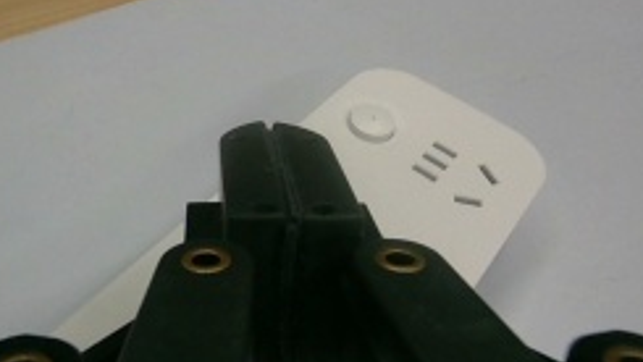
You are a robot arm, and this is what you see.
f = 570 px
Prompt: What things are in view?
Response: A white power strip, a black gripper, a pale grey surface and a bit of wood-coloured surface.

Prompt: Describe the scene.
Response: A white power strip with a round button and socket slots lies diagonally on a pale grey surface. A black gripper with closed jaws and brass-coloured rings reaches in from the bottom, covering part of the strip. A bit of light wood-coloured surface shows in the top left corner.

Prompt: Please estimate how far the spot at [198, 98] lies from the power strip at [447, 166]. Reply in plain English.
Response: The vector from the spot at [198, 98] to the power strip at [447, 166] has a length of 10.3 centimeters.

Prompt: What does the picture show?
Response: It shows a closed black gripper in front of a white power strip lying on a pale grey surface.

